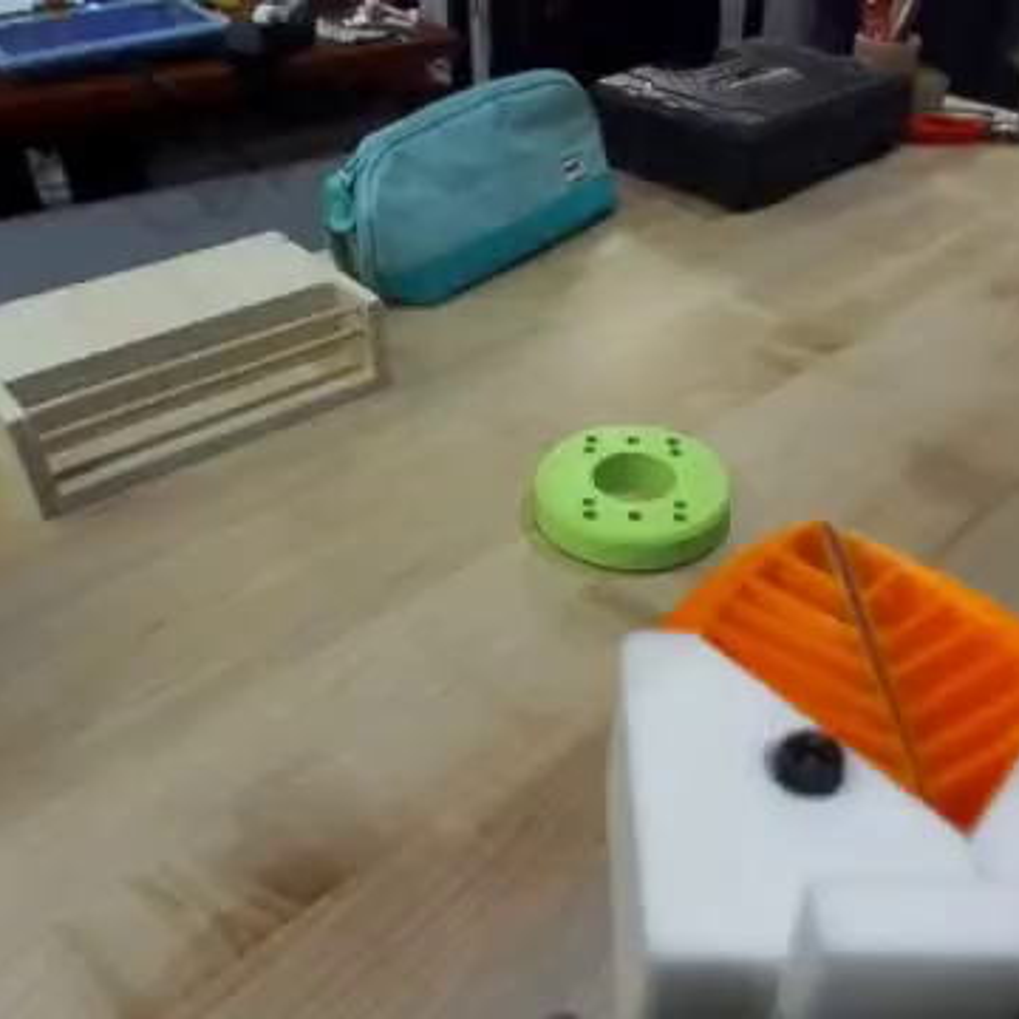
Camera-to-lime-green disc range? 47.8 centimeters
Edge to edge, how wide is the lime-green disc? 8.5 centimeters
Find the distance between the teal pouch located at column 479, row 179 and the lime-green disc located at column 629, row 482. 26.9 centimeters
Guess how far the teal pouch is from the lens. 64.3 centimeters
